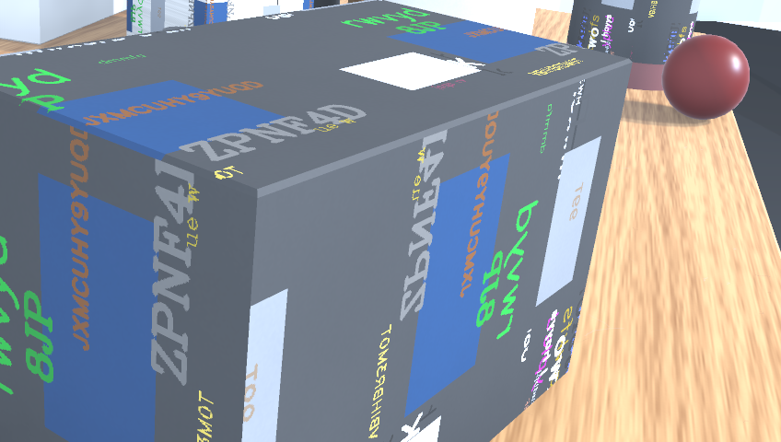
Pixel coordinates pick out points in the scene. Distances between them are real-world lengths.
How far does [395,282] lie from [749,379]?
0.144 meters

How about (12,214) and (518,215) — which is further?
(518,215)

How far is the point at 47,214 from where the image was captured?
152 millimetres

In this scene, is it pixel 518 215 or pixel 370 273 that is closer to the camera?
pixel 370 273

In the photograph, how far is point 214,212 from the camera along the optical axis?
13.1 centimetres

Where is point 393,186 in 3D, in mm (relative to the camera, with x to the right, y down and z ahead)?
(1, -5, 154)

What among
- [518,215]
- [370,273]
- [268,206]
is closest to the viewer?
[268,206]

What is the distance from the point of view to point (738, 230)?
0.369 meters

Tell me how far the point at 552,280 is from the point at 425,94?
0.068 m

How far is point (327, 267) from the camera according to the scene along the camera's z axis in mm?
145

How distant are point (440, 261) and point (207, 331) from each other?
0.169ft

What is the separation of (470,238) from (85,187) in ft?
0.232

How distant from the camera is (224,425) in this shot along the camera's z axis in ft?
0.465

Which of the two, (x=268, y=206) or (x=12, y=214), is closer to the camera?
(x=268, y=206)

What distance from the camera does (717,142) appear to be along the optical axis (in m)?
0.476

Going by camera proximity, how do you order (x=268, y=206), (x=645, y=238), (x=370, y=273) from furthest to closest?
1. (x=645, y=238)
2. (x=370, y=273)
3. (x=268, y=206)

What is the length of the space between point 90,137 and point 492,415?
0.117m

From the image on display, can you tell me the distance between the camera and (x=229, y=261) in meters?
0.132

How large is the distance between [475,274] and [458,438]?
1.58 inches

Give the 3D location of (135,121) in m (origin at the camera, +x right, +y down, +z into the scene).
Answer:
(-0.038, -0.015, 0.146)

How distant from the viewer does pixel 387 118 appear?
0.531 ft

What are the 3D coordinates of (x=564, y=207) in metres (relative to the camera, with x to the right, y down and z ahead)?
(0.038, -0.003, 0.219)

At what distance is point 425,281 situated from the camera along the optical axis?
173 millimetres
